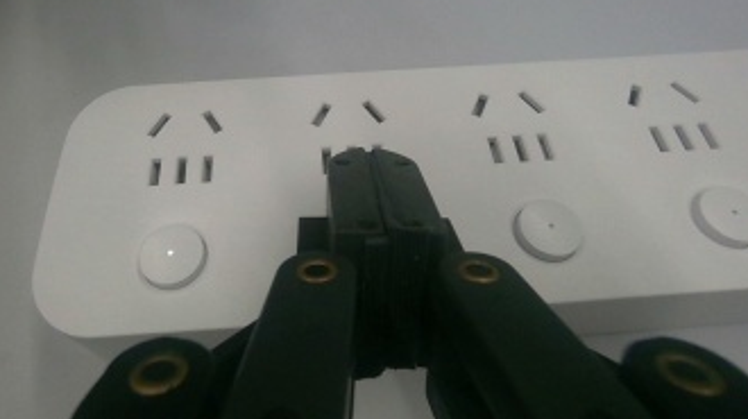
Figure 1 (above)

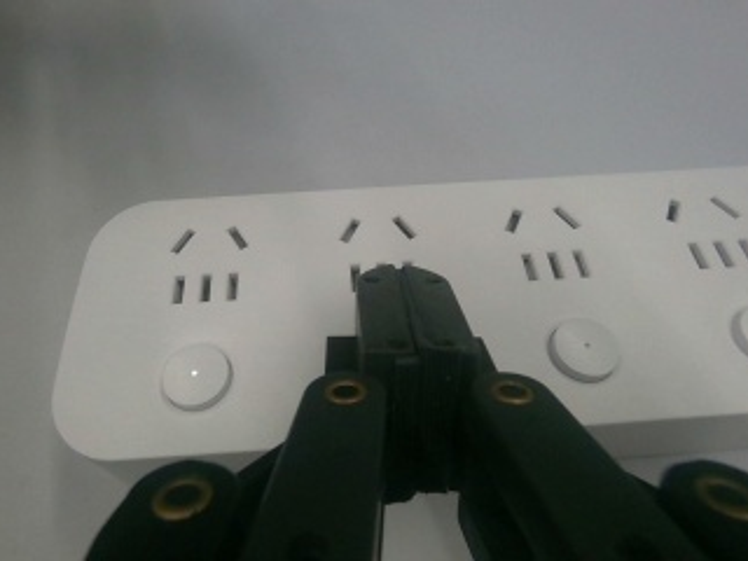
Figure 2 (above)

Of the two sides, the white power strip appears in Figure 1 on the right.
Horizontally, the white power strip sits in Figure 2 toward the right.
